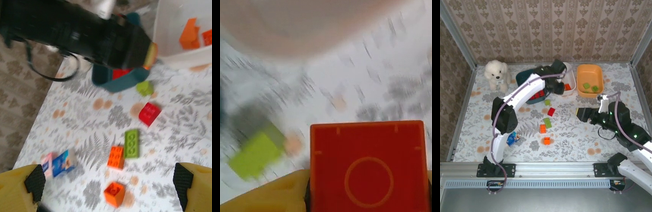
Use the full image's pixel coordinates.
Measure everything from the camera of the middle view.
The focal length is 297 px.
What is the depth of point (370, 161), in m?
0.076
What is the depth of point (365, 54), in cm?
23.3
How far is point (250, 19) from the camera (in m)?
0.217
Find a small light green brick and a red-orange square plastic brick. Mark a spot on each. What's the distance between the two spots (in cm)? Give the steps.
Small light green brick: at (256, 153), depth ≈ 19.6 cm
Red-orange square plastic brick: at (369, 184), depth ≈ 7.4 cm
Difference in the image plane ≈ 7.6 cm
Depth difference = 19.6 - 7.4 = 12.2 cm
Straight-line distance = √(difference in the image plane² + depth difference²) = √(7.6² + 12.2²) = 14.4 cm
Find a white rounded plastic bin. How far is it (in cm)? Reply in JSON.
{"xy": [346, 17], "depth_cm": 22.8}
